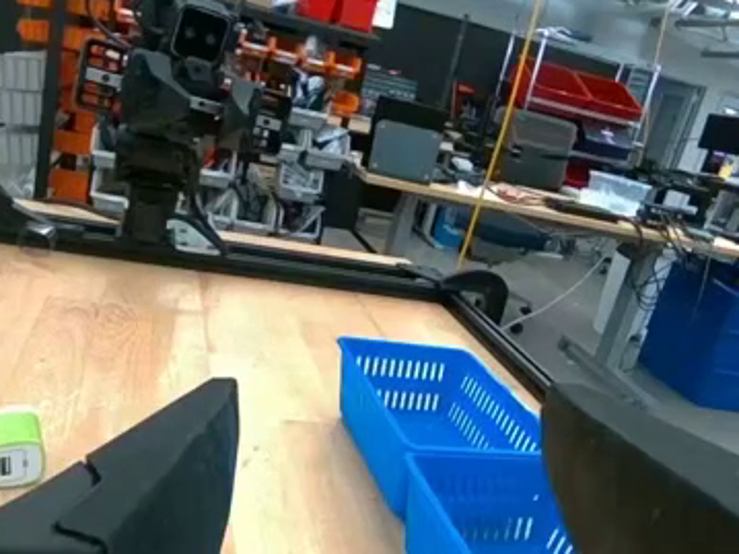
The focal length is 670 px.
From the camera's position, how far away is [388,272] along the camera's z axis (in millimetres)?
858

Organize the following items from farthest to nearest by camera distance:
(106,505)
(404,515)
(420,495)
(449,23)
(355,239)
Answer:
(449,23) > (355,239) > (404,515) > (420,495) > (106,505)

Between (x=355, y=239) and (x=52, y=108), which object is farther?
(x=355, y=239)

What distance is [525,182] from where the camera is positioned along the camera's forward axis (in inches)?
125.15

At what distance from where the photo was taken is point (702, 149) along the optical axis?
16.490 ft

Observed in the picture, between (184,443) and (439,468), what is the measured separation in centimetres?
30.1

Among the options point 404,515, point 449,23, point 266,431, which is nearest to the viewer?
point 404,515

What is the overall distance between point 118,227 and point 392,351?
395mm

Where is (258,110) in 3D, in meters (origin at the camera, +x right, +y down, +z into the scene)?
(-0.100, -0.149, 0.593)

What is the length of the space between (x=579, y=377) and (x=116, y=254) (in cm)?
272.7

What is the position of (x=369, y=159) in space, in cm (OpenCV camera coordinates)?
(-0.6, -40.8, 234.5)

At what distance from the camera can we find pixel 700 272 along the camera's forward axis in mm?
3146

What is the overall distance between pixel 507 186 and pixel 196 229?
2.210 metres

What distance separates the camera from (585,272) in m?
4.409

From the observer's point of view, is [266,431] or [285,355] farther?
[285,355]

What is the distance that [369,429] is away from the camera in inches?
17.01

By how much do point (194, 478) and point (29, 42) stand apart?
9.408ft

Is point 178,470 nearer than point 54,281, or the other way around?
point 178,470

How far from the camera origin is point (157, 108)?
1.717 feet

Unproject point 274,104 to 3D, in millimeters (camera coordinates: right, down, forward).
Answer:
(-89, -160, 618)

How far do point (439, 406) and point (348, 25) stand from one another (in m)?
1.993

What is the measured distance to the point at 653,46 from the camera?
5.255 metres

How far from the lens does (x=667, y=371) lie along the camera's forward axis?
3.295 m
